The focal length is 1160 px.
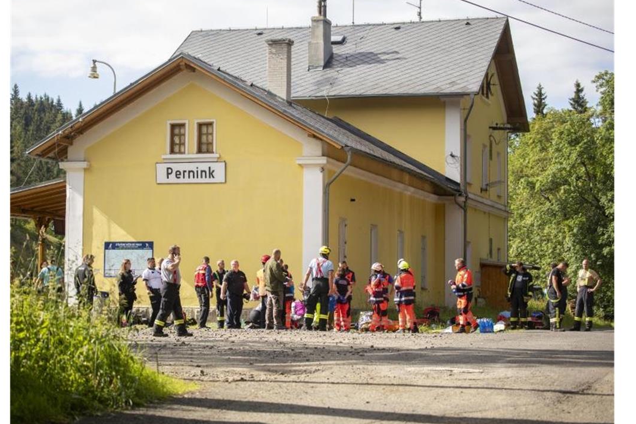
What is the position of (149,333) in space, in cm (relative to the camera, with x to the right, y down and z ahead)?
(-306, 221, 2095)

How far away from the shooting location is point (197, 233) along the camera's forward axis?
2703 cm

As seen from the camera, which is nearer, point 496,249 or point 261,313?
point 261,313

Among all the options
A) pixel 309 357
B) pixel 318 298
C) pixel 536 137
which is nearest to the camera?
pixel 309 357

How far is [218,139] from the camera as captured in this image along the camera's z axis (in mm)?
26927

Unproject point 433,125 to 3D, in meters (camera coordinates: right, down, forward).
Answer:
(3.56, -2.65, 35.61)

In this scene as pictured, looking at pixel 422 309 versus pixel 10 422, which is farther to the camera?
pixel 422 309

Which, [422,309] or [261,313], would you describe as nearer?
[261,313]

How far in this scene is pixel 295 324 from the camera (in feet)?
79.7

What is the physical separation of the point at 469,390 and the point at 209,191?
633 inches

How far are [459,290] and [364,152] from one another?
4603 mm

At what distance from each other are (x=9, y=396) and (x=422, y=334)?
46.8ft

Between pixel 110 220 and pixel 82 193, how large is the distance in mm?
971

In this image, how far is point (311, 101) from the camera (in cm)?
3637

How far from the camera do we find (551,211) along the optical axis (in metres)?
32.0

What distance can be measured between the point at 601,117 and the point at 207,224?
10951 mm

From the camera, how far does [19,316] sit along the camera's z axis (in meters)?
10.1

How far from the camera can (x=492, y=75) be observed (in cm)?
4094

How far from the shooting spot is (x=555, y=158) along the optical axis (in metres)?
34.1

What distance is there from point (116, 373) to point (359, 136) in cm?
2275

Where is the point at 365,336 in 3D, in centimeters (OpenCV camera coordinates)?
(87, 229, 2130)

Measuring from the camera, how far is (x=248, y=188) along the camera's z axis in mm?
26758

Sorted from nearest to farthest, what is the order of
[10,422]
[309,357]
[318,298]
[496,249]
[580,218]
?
[10,422] < [309,357] < [318,298] < [580,218] < [496,249]
